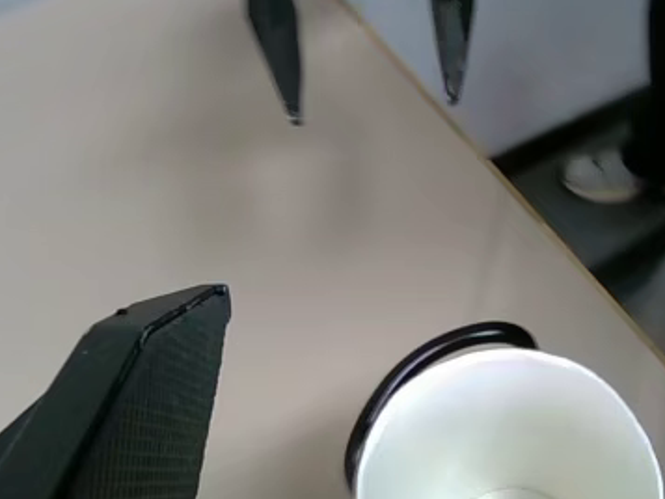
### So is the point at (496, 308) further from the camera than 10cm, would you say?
Yes.

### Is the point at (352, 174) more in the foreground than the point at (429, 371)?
No.

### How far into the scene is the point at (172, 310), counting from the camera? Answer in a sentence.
Relative to the camera, the point at (172, 310) sits at a depth of 8.7cm.

